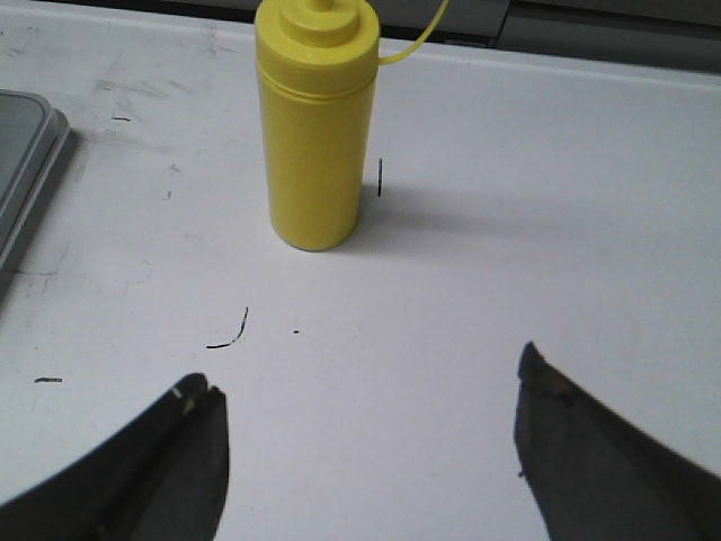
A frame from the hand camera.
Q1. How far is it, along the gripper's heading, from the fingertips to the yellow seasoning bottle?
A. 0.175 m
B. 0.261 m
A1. A

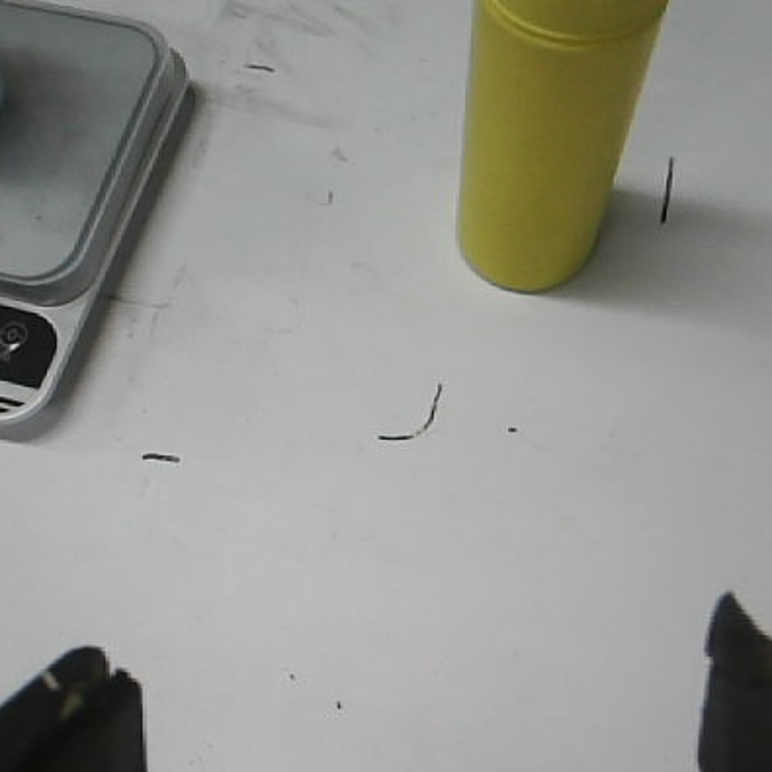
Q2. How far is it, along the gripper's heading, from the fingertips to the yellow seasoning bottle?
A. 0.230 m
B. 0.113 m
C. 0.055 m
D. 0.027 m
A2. A

